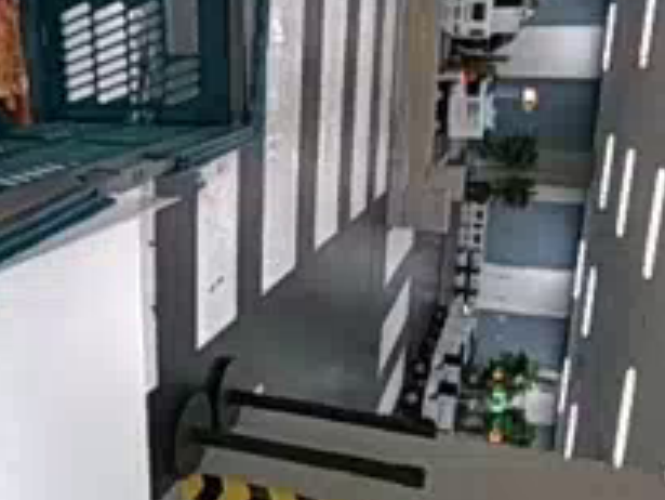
Q: Need to know how much deeper the spot at (484, 21) is than the spot at (497, 449). Give it in m. Digits only.
A: 5.70
Q: What's the 3D distance the spot at (484, 21) to the spot at (121, 303) in m? Digits only.
A: 8.92
Q: Which of these two is further from the camera: the spot at (215, 459), the spot at (121, 303)?
A: spot at (215, 459)
Q: Are the camera and the spot at (212, 352) separated by more than 6.6 metres? (Y/N)
A: N
Q: Estimate the distance from the camera to the spot at (368, 293). Give it in m. Digits only.
A: 6.26
Q: Determine the distance from the spot at (215, 459) to the spot at (533, 56). Give it in m. Digits only.
A: 13.19
Q: Depth reading at the spot at (533, 56) in m? Digits only.
A: 14.32
Q: How much distance lies between the spot at (212, 352) and the spot at (497, 449), point to point in m? Digits only.
A: 1.29
